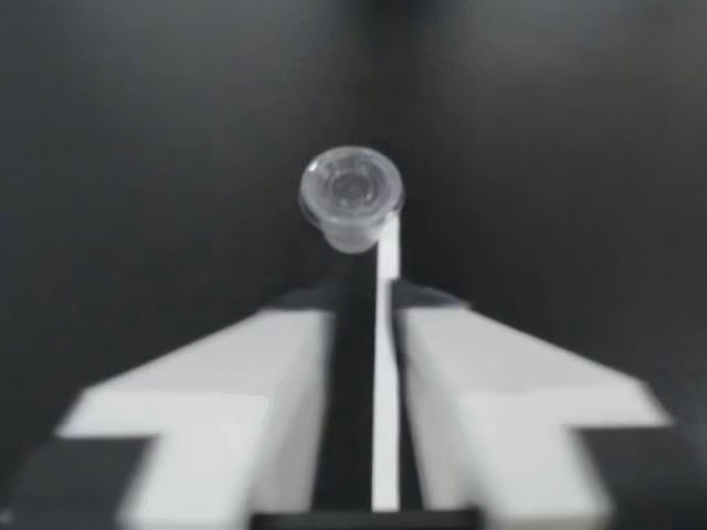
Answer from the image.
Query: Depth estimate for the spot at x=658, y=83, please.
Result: It's about 0.375 m away.
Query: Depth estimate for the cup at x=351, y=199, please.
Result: It's about 0.291 m away.
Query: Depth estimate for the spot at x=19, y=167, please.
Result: It's about 0.342 m away.
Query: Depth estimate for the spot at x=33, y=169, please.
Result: It's about 0.341 m away.
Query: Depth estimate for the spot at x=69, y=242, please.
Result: It's about 0.318 m away.
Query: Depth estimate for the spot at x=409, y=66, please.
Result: It's about 0.381 m away.
